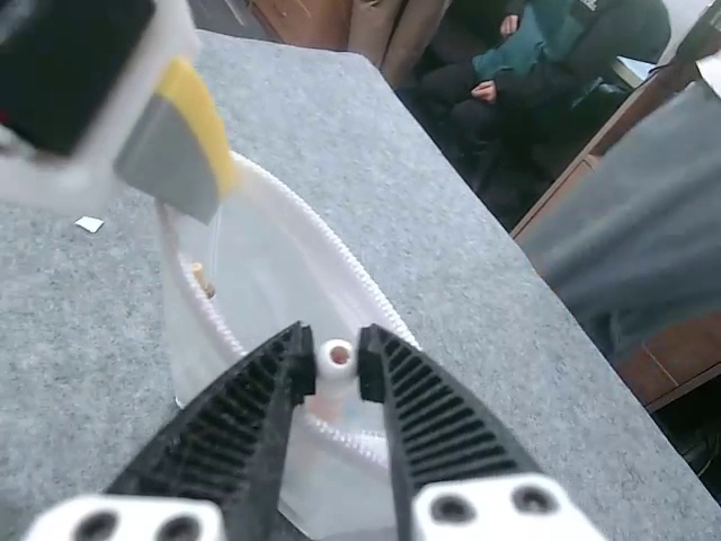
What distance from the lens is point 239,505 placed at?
7.7 cm

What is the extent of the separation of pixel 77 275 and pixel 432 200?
0.322 meters

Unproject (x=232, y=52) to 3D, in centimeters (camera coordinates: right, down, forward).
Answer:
(-12.4, -21.6, 52.3)

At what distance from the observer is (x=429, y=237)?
474mm

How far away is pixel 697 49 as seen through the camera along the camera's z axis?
0.957 metres

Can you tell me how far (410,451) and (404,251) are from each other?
0.361 metres

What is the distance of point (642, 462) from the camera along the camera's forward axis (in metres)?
0.409

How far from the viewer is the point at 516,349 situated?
430 mm

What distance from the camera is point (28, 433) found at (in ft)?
0.841

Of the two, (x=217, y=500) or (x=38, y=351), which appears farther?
(x=38, y=351)

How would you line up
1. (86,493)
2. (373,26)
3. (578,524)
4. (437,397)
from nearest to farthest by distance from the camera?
(578,524)
(437,397)
(86,493)
(373,26)

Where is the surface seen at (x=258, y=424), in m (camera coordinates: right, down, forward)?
(-0.018, 0.030, 0.095)

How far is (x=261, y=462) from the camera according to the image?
0.295 ft

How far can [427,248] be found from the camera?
46.4cm

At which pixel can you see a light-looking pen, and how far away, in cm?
(335, 358), 14.2 cm

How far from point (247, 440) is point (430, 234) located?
400 mm

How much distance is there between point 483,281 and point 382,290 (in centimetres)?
11.2

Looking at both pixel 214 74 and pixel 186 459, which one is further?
pixel 214 74
